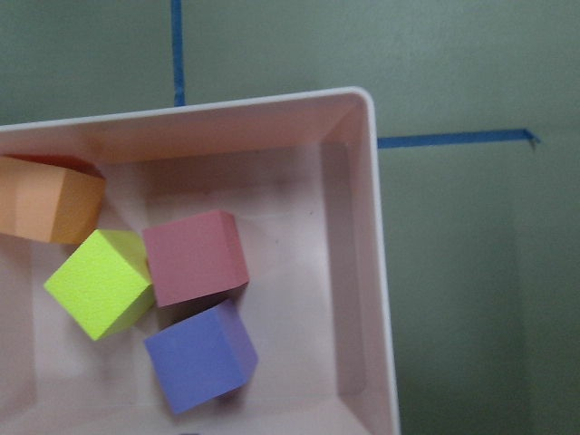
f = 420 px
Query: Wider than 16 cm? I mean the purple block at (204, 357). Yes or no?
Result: No
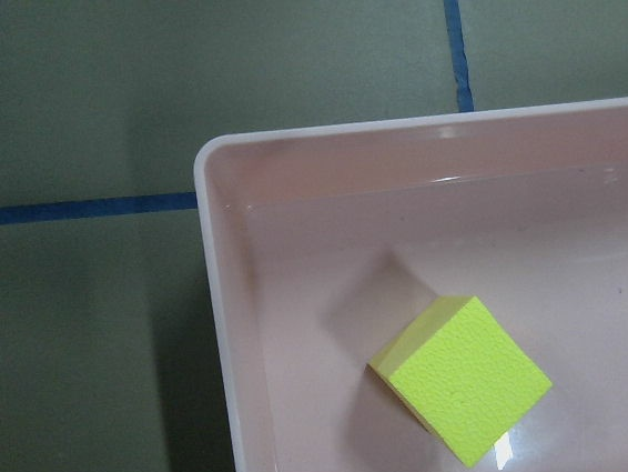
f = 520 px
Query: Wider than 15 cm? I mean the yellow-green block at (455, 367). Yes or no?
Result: No
